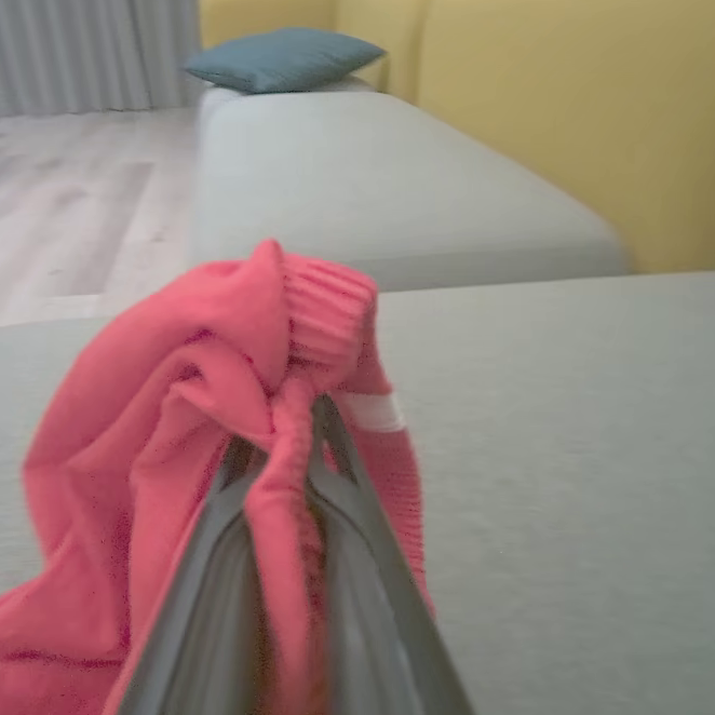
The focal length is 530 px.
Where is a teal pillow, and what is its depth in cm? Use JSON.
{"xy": [295, 58], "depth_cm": 153.5}
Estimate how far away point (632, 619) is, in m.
0.212
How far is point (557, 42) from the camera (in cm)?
84.2
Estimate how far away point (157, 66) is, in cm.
330.8
